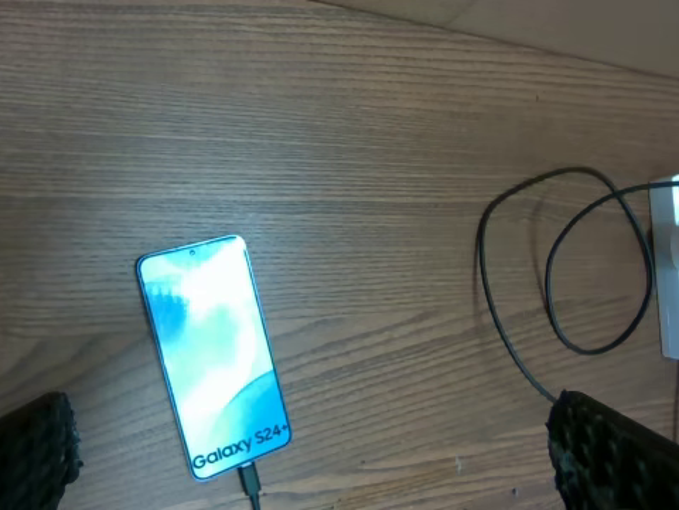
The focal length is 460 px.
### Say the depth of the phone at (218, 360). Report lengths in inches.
12.3in, roughly.

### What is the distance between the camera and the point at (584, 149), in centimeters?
Around 50.8cm.

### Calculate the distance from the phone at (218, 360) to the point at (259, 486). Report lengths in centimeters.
Close to 9.9cm.

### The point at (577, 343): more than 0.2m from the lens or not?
Yes

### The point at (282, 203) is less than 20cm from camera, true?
No

